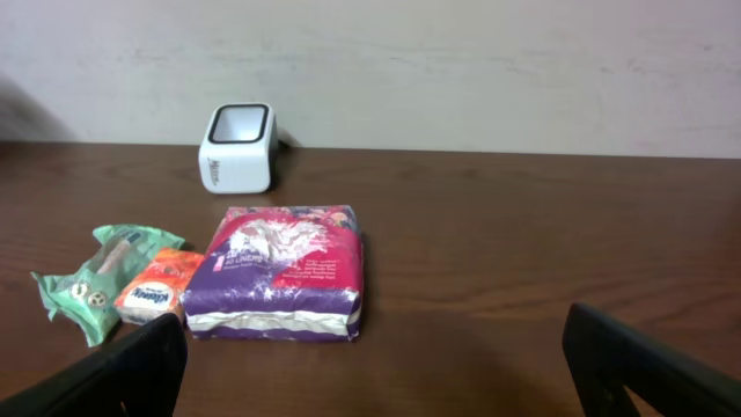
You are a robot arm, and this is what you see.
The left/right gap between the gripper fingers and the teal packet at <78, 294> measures 22.4 cm left.
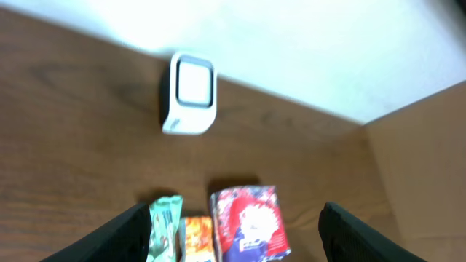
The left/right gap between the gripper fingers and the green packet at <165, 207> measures 9.9 cm left.
